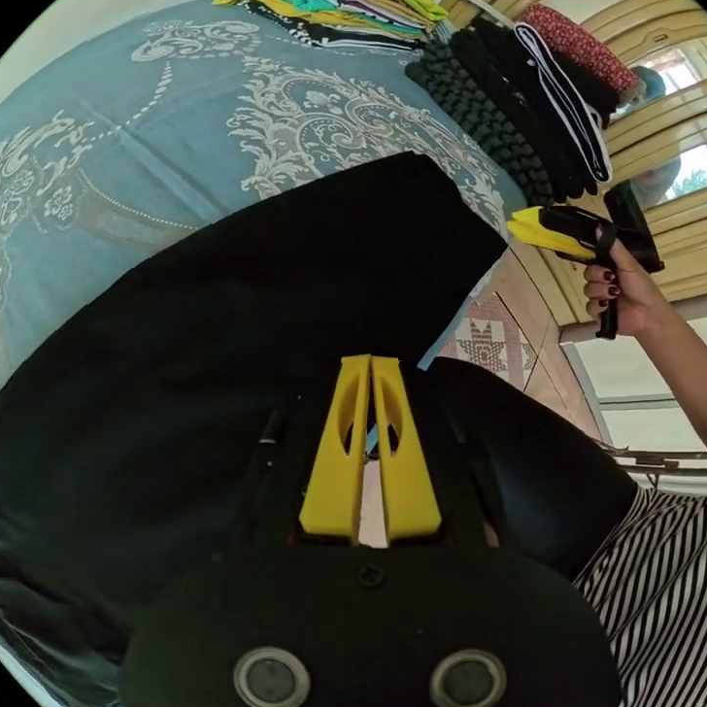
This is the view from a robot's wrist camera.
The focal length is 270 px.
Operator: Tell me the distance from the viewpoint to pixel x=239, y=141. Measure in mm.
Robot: 276
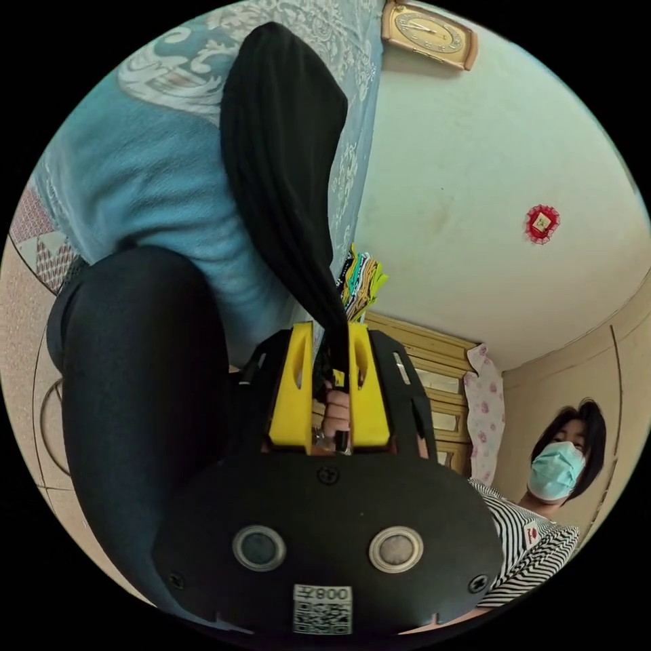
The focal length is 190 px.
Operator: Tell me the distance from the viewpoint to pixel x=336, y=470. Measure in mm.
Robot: 48
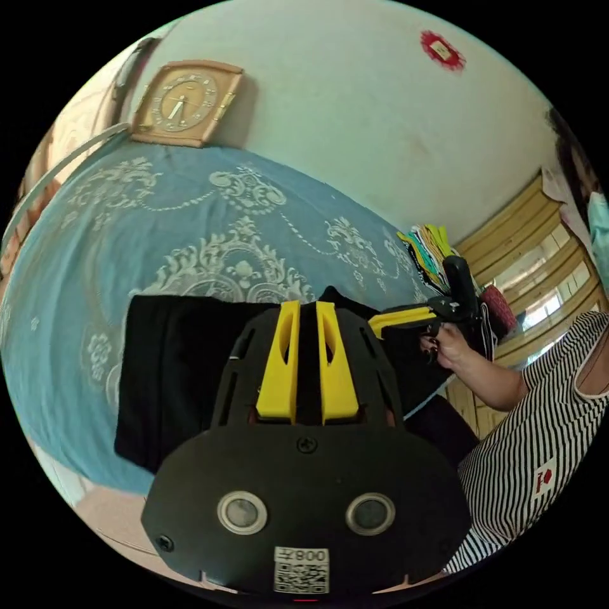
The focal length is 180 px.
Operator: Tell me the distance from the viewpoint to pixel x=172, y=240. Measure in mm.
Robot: 301
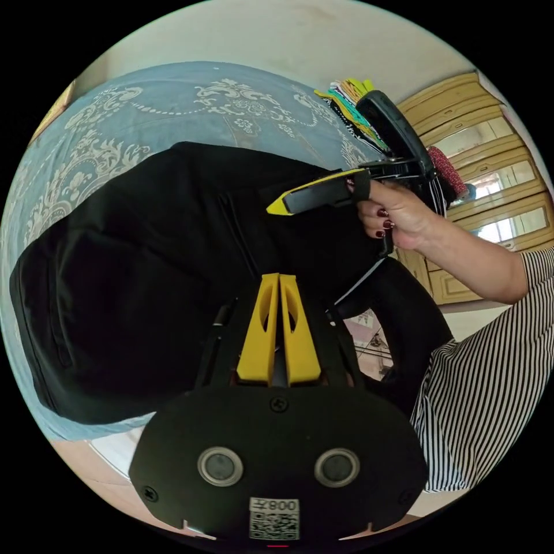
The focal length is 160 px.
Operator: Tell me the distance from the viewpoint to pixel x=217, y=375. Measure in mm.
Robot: 60
